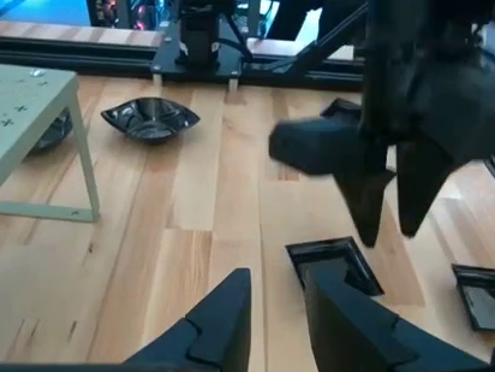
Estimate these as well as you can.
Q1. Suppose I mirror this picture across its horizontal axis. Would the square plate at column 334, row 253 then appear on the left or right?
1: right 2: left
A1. 1

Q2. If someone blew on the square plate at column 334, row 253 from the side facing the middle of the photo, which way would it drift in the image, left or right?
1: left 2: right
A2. 2

